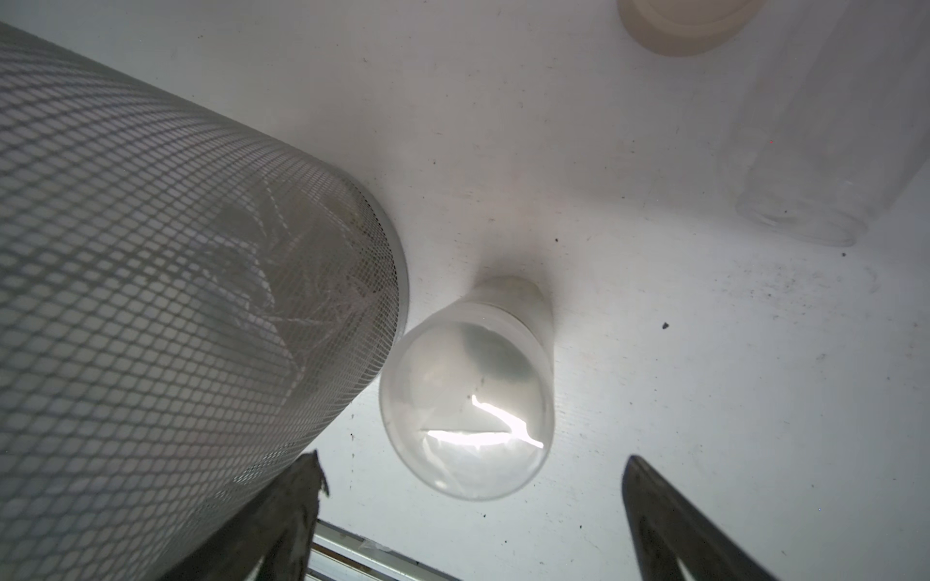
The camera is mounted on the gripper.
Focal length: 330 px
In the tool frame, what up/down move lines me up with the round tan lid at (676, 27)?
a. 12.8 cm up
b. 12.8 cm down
a
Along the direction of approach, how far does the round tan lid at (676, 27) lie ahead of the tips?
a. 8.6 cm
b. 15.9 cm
b
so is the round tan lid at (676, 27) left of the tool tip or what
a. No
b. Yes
a
